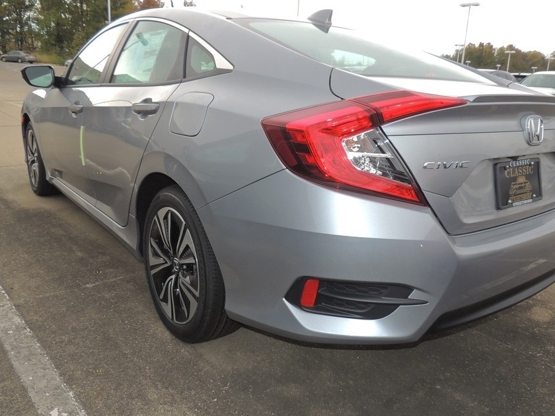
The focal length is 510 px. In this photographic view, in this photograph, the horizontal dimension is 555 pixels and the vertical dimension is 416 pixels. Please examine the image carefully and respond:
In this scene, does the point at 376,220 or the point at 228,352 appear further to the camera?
the point at 228,352

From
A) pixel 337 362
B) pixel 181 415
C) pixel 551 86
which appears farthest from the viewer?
pixel 551 86

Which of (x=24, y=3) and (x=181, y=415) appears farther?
(x=24, y=3)

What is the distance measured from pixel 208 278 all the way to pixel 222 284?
6 centimetres

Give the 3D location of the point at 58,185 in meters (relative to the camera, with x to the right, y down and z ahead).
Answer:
(-1.71, -0.18, 4.11)

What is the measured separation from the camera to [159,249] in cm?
251

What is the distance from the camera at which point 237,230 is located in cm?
191

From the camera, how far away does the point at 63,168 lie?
3882 millimetres

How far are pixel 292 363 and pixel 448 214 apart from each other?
1.04 meters

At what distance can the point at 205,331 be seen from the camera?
89.6 inches

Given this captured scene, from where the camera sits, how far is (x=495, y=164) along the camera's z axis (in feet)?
6.22

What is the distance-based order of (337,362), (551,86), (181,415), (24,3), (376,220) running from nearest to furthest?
(376,220)
(181,415)
(337,362)
(551,86)
(24,3)

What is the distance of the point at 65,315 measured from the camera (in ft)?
8.81

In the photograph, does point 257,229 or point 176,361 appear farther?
point 176,361

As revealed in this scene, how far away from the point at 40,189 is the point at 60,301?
224 centimetres

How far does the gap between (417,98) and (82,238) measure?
2898 millimetres

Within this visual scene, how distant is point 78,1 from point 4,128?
2161 inches

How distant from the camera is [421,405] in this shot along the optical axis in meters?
2.08

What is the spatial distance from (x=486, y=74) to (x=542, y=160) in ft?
2.19

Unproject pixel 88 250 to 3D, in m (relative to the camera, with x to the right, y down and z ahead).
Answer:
(-1.29, 0.29, 3.59)

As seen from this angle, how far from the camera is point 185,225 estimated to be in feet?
7.33

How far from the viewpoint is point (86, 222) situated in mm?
4165

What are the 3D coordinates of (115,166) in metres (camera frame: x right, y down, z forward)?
(-0.87, -0.23, 2.82)
